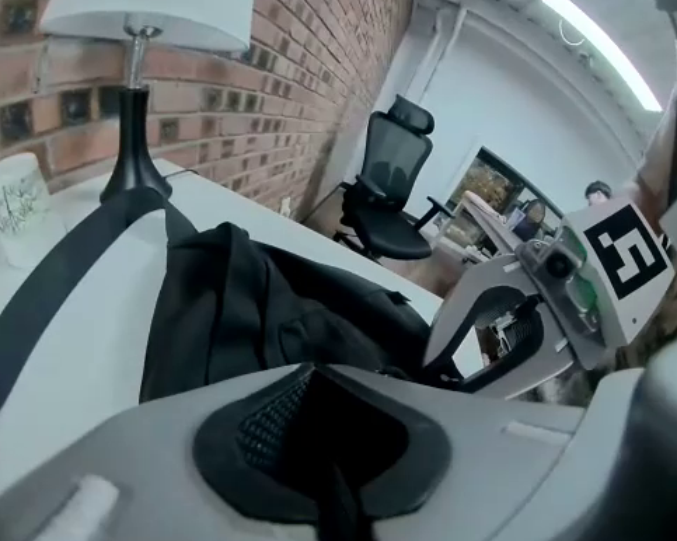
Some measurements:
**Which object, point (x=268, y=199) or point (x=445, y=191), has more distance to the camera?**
Point (x=445, y=191)

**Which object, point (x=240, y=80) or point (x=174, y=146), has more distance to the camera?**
Point (x=240, y=80)

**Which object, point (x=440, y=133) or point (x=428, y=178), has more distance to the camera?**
Point (x=428, y=178)

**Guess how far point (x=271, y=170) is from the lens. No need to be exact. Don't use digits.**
Seventy-four centimetres

